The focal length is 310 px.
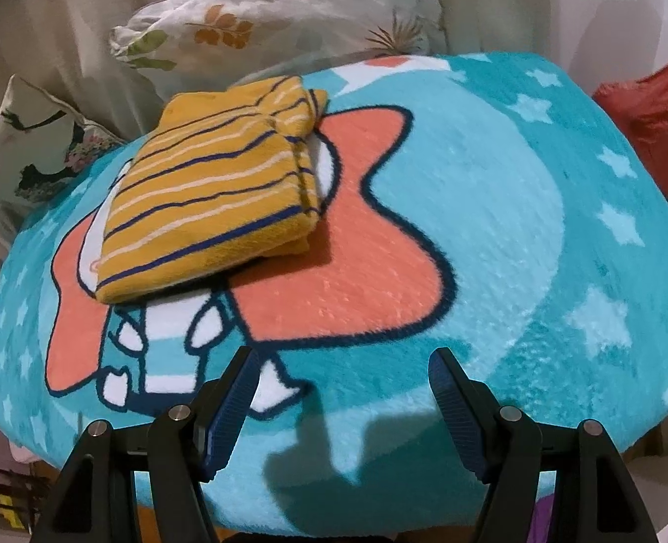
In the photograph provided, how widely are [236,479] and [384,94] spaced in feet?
1.250

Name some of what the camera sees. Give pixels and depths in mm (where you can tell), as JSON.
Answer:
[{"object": "blanket", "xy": [523, 226], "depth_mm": 189}, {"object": "red bag", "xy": [662, 112]}]

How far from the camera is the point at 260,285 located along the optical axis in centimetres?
21.8

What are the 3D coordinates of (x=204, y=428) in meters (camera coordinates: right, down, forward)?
(-0.036, 0.043, 0.070)

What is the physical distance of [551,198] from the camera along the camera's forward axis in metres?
0.195

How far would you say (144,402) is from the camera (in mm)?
189

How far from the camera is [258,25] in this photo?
290mm

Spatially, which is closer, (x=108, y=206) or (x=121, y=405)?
(x=121, y=405)

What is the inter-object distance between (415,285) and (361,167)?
0.121 metres

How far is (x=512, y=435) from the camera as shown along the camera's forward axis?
0.060m

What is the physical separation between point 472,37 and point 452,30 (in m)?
0.036

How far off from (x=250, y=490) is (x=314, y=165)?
10.42 inches

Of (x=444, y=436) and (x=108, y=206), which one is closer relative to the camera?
(x=444, y=436)

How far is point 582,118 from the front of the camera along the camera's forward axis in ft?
0.777

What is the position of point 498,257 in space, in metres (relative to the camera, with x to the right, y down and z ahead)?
(0.110, -0.009, 0.184)

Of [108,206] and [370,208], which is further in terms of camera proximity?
[108,206]

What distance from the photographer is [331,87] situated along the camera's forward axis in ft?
1.112

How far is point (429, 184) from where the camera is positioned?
0.744 ft
